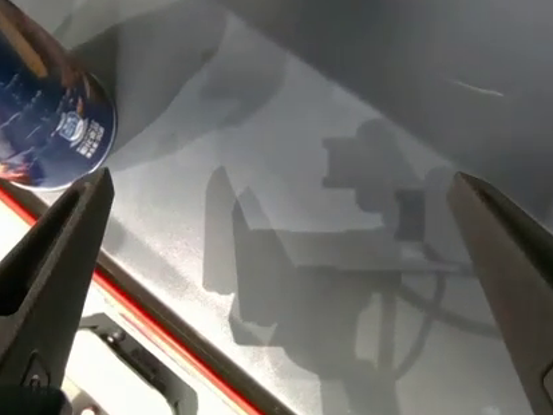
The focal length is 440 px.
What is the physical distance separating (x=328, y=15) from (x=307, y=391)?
20.4 cm

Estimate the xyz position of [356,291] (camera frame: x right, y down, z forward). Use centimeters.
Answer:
(4.0, 4.1, 22.1)

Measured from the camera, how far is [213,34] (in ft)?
0.817

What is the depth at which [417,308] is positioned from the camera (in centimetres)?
22.0

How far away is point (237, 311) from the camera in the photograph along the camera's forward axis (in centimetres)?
21.7

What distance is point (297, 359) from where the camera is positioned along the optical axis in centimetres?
21.3

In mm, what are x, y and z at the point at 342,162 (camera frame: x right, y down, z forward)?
(35, -24, 235)

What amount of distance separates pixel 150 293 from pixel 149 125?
0.091 meters

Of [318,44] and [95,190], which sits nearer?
[95,190]

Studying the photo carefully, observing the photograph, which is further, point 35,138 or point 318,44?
point 318,44

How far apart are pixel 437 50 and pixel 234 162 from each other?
13.1 centimetres

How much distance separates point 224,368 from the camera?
21.2 centimetres

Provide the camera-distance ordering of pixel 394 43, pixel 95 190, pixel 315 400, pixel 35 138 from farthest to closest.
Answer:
pixel 394 43 > pixel 315 400 > pixel 35 138 > pixel 95 190

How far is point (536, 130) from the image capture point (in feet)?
0.789

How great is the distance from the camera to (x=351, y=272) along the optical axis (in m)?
0.223

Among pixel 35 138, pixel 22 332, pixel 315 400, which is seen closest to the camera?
pixel 22 332

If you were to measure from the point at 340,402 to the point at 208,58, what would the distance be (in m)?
0.194

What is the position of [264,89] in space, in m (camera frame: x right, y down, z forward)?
(-0.007, -0.066, 0.243)

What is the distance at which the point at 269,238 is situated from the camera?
0.739 ft

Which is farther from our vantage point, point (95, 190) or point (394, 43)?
point (394, 43)

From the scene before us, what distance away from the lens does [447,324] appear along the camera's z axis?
0.218 metres

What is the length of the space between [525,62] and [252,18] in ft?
0.511

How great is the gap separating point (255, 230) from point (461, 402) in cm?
12.7
